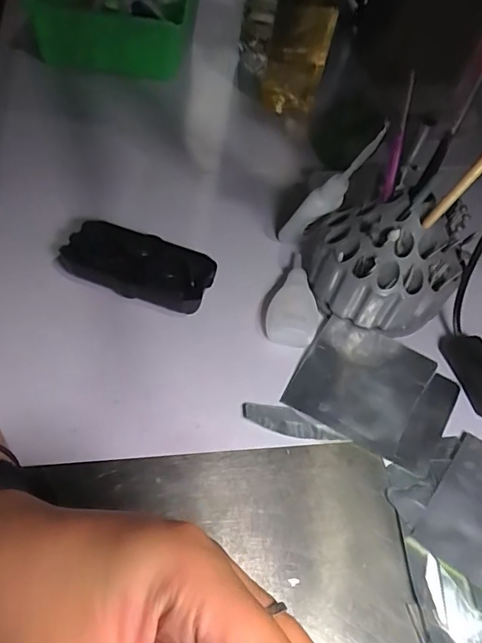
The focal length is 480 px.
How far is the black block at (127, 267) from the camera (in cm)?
37.4
